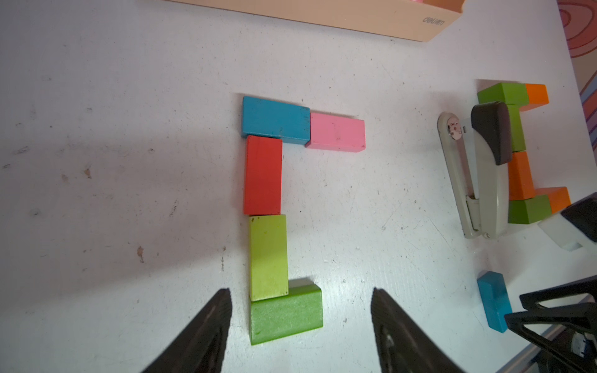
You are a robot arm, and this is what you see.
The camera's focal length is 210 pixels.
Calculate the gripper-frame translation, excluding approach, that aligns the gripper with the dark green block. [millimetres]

11 mm to the left, then 73 mm down

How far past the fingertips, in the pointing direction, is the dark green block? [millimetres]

40 mm

